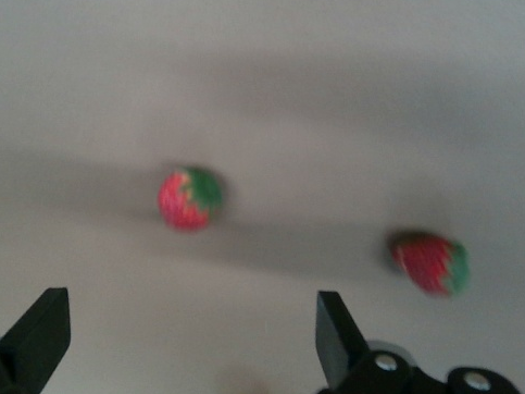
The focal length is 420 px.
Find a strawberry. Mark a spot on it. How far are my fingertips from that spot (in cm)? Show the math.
Where the fingertips would meet: at (196, 299), depth ~ 16.4 cm
Strawberry: at (191, 193), depth ~ 21.1 cm
Forward = object depth - fingertip depth = 21.1 - 16.4 = 4.7 cm
Right of the fingertips ~ -0.6 cm
Down from the fingertips ~ -3.6 cm
Total distance = sqrt(forward**2 + right**2 + down**2) = sqrt(4.7**2 + (-0.6)**2 + (-3.6)**2) = 6.0 cm
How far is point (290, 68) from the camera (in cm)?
20.8
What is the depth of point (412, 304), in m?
0.247
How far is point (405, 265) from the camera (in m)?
0.226
